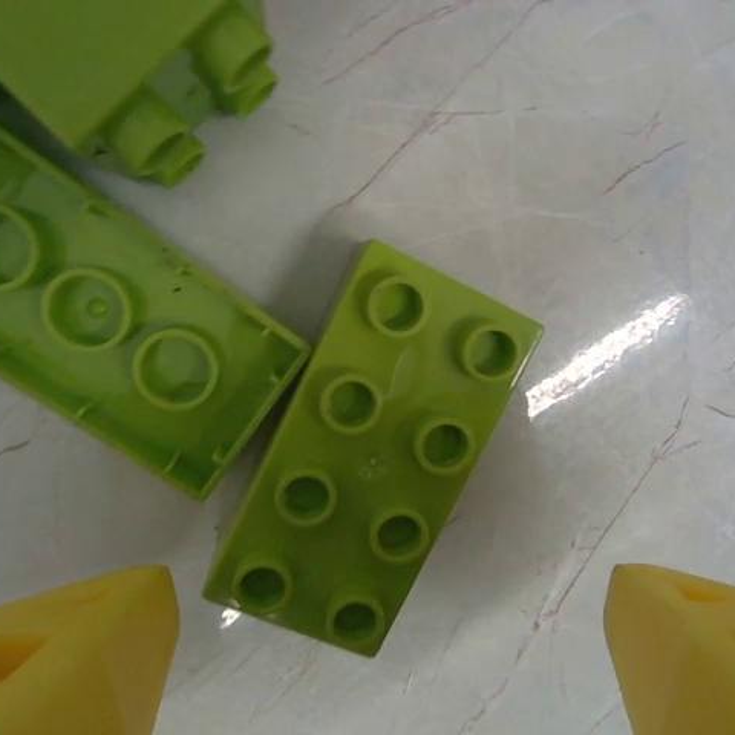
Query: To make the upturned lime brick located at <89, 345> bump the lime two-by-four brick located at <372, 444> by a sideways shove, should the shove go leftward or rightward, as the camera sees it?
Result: rightward
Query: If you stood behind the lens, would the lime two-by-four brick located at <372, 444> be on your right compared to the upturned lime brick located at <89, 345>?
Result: yes
